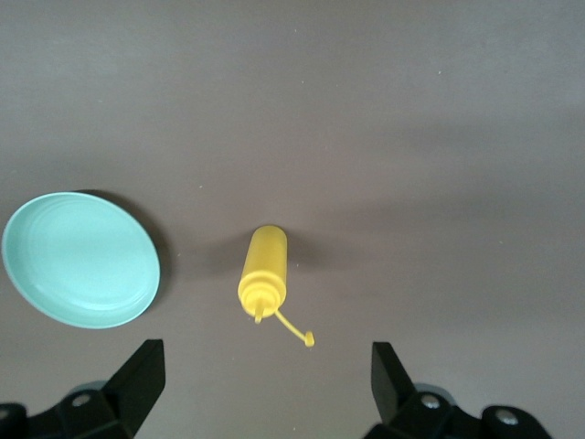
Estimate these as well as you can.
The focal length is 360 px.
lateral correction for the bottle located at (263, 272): left 0.7 inches
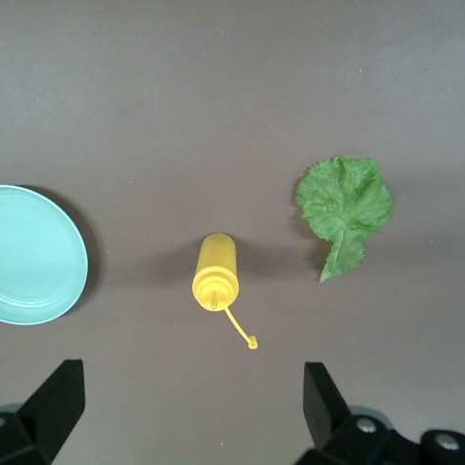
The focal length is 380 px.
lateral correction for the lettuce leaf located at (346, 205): right 6.8 inches
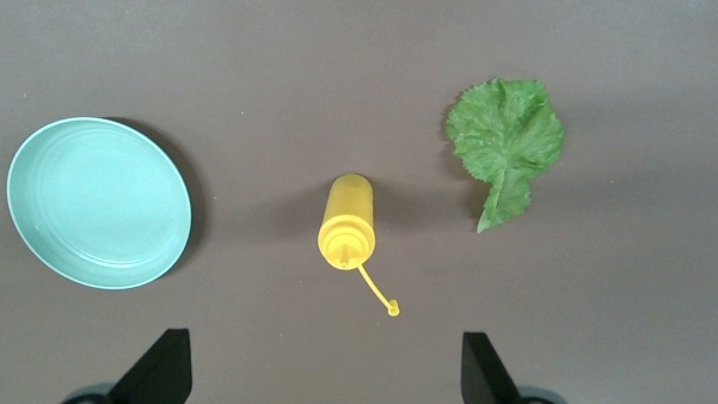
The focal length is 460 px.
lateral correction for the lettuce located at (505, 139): right 6.5 inches
